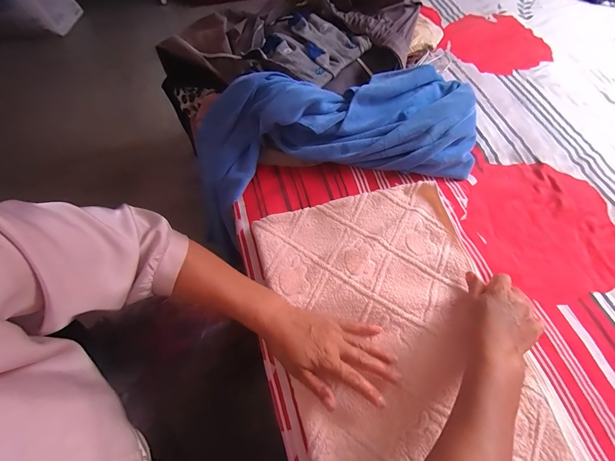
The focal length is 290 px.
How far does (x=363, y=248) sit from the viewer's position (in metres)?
0.45

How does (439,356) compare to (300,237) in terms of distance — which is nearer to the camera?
(439,356)

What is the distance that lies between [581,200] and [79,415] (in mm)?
766

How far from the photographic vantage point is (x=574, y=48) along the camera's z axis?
0.73m

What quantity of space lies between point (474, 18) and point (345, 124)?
24.94 inches

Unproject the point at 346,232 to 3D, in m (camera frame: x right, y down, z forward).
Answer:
(0.064, 0.003, 0.470)

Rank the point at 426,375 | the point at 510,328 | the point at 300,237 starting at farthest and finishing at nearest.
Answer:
1. the point at 300,237
2. the point at 426,375
3. the point at 510,328

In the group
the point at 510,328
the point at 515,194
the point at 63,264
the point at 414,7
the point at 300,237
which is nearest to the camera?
the point at 63,264

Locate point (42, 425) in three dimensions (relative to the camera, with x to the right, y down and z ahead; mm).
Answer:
(-191, 140, 206)

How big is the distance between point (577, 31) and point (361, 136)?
29.96 inches

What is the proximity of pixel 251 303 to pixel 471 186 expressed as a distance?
0.45 m

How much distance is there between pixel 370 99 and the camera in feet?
1.67

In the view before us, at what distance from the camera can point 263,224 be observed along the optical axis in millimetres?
478

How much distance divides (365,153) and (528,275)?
1.069 feet

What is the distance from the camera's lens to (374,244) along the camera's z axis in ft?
1.48

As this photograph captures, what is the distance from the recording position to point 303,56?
57.7cm

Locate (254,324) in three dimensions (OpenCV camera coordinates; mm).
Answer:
(-68, 119, 362)

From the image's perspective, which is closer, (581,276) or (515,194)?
(581,276)

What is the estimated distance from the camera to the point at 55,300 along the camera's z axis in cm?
24.6

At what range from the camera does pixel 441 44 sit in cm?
71.9

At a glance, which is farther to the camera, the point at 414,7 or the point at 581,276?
the point at 414,7

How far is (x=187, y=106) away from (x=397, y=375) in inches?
28.06

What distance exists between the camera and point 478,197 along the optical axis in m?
0.52
